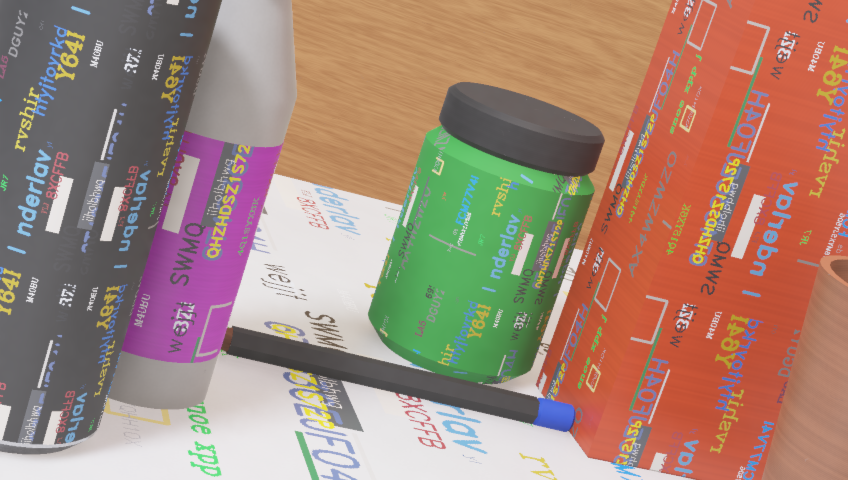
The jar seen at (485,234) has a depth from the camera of 59.0 cm.
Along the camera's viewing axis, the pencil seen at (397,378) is 57.2 cm out.
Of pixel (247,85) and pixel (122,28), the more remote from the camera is pixel (247,85).
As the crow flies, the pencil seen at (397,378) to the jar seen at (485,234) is 5.9 cm.
